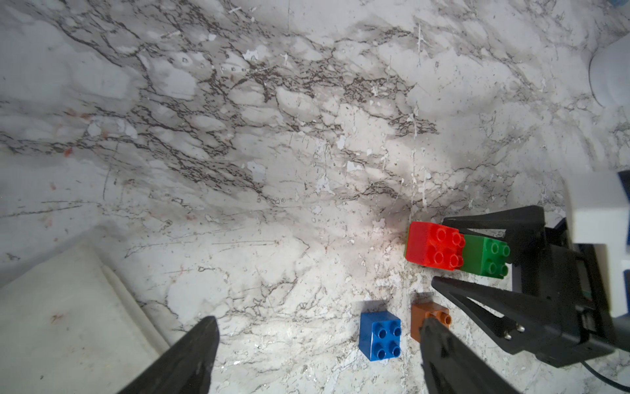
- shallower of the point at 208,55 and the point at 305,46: the point at 208,55
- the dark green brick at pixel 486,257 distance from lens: 0.184 metres
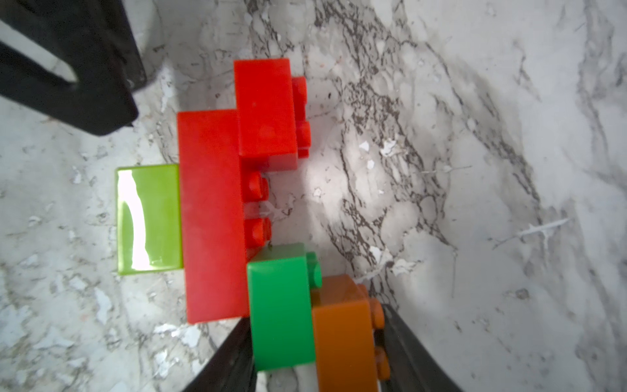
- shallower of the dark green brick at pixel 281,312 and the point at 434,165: the dark green brick at pixel 281,312
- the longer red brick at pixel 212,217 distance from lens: 0.072 metres
